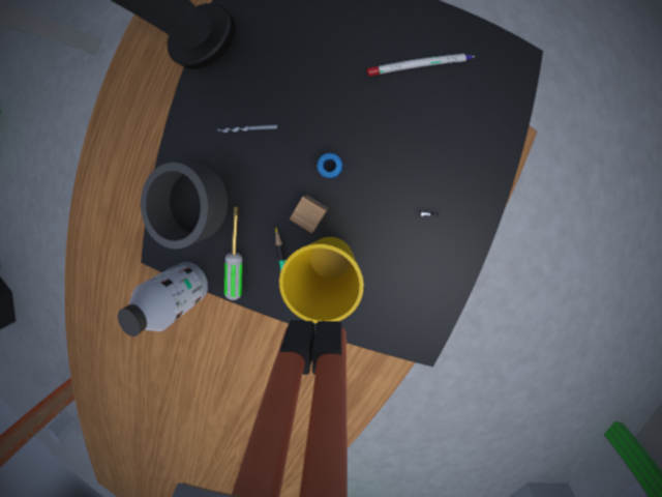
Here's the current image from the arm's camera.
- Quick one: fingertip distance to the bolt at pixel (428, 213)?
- approx. 0.223 metres
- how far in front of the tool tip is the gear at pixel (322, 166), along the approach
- approx. 0.192 metres
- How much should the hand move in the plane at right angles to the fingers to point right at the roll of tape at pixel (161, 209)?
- 0.206 metres to the left, 0.027 metres up
